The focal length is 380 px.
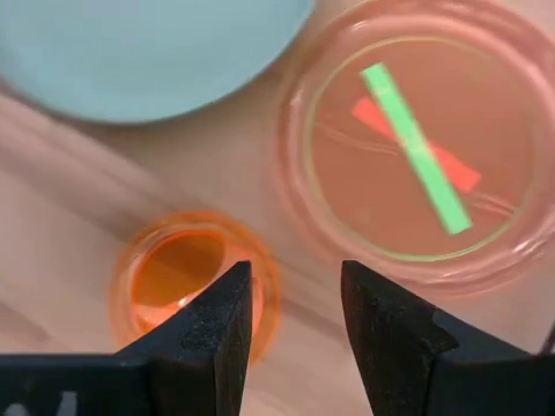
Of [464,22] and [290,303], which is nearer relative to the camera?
[464,22]

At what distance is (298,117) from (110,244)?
24.4cm

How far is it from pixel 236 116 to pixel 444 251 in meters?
0.131

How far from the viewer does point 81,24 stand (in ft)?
0.689

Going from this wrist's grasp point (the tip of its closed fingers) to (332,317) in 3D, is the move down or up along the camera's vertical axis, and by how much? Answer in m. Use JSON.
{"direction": "down", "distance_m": 0.079}

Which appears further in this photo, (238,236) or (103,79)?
(238,236)

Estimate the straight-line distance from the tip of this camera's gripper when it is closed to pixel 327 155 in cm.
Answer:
10.6

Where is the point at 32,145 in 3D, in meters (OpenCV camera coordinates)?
(-0.247, -0.064, 0.368)

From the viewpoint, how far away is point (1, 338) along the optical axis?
0.349 metres

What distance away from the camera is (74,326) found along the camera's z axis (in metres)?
0.348

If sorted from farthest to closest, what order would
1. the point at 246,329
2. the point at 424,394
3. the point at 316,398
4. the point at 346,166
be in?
1. the point at 316,398
2. the point at 346,166
3. the point at 246,329
4. the point at 424,394

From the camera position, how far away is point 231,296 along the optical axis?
0.262ft

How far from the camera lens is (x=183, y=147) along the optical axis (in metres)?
0.207

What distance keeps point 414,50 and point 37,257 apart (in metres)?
0.368

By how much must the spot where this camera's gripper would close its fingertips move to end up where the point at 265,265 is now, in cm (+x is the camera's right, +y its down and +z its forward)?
(-1.8, 3.3, 23.7)

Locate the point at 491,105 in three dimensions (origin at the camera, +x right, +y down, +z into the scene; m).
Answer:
(0.113, -0.054, 0.200)

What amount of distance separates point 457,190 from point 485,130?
0.035 m

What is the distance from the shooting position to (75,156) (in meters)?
0.365

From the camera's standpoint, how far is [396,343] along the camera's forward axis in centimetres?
7.4

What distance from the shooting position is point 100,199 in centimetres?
36.0

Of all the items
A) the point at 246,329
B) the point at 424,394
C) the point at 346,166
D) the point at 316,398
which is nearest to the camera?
the point at 424,394

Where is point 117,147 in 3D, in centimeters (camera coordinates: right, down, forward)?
(-9.1, -3.4, 20.9)

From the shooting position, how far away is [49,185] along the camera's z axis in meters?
0.363

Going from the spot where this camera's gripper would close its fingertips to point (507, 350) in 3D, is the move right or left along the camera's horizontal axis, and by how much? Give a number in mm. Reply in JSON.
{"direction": "right", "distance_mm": 30}

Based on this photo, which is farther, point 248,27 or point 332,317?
point 332,317

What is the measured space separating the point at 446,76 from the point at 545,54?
0.052 m

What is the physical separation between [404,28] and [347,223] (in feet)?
0.360
